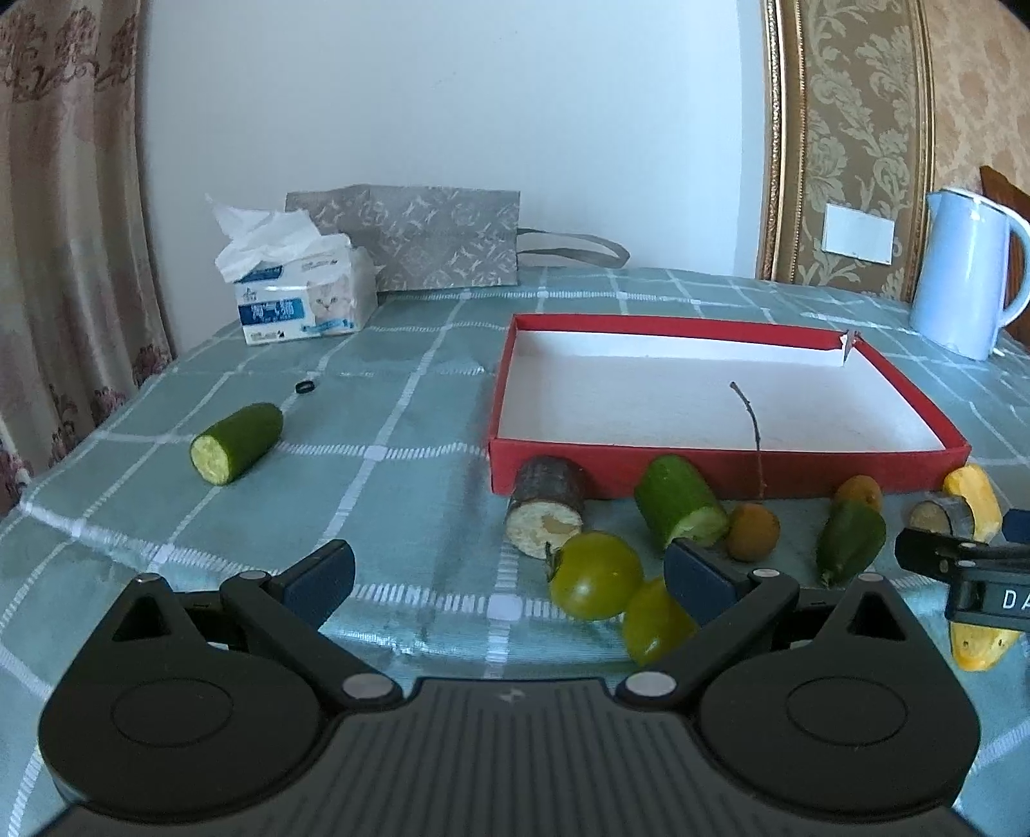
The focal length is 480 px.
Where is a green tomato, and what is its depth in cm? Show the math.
Position in the image: (599, 573)
Edges: (566, 612), (621, 539)
Apparent size = √((621 − 566)² + (612 − 539)²) = 91 px
Actual size ≈ 3.4 cm
Depth = focal length × actual size / apparent size = 480 × 3.4 / 91 = 17.9 cm
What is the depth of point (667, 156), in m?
0.709
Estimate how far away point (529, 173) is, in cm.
74.4
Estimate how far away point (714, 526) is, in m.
0.190
